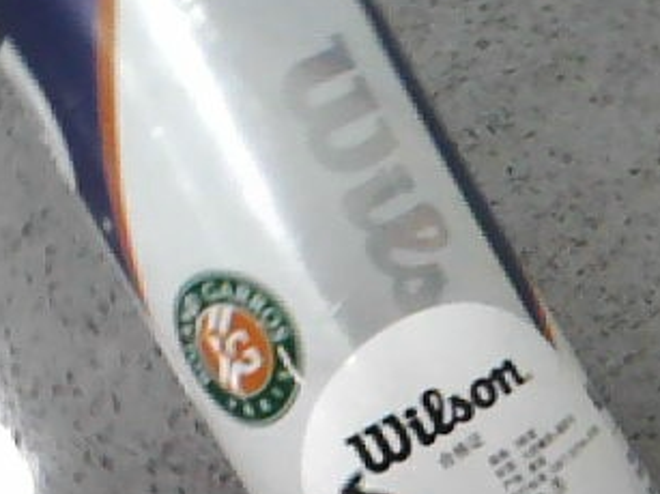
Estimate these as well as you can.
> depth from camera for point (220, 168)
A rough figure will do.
7 inches
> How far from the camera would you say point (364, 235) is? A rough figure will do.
7 inches
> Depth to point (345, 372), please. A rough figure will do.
7 inches
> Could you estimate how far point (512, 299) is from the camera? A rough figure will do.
8 inches
